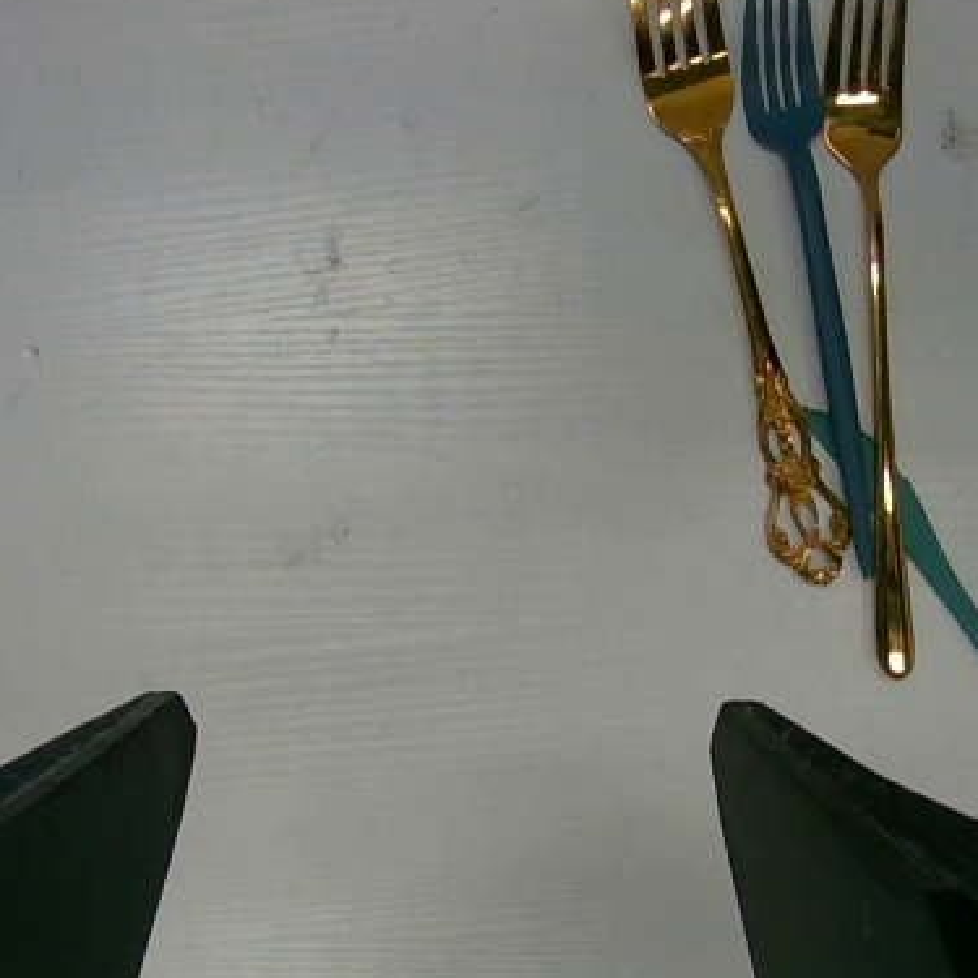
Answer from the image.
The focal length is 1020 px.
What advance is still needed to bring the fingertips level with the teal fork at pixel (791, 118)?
22.0 centimeters
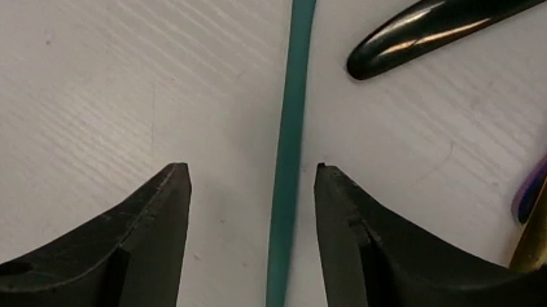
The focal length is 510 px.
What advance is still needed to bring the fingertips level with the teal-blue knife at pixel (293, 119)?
2.9 centimeters
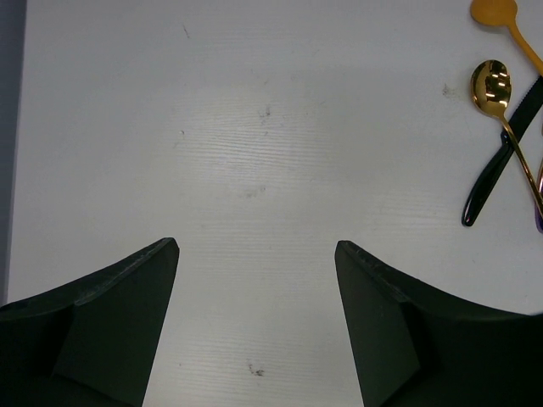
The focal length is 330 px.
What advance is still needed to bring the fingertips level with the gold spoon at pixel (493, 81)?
22.2 centimeters
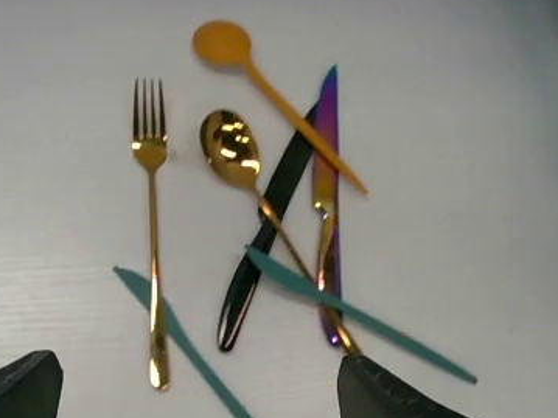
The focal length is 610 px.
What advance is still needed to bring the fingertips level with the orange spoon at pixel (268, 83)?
32.9 centimeters
